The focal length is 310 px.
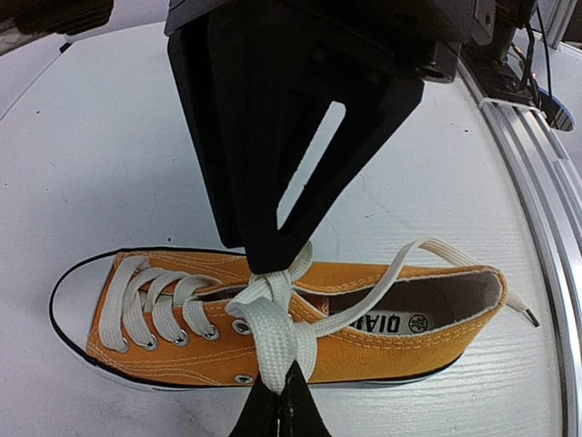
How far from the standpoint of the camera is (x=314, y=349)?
0.106 m

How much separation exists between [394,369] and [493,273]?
0.199 ft

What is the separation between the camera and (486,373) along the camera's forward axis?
14.8 centimetres

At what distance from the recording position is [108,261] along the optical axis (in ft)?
0.537

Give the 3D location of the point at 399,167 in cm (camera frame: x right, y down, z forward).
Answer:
(9.7, -3.8, 24.3)

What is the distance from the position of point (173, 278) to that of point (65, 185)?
206 mm

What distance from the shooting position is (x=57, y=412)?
0.141m

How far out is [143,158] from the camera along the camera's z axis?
0.264 metres

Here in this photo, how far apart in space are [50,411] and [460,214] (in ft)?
1.104

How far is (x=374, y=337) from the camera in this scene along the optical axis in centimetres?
11.7

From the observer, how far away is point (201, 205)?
9.07 inches

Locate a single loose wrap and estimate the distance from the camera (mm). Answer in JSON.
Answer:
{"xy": [273, 305], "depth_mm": 104}

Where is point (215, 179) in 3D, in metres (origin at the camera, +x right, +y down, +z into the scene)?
(-0.022, -0.011, 0.101)

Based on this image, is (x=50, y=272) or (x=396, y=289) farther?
(x=50, y=272)

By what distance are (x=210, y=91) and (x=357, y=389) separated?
0.541 ft

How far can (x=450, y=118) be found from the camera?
278 mm

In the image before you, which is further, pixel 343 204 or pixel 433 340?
pixel 343 204

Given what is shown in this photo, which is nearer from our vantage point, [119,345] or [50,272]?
[119,345]
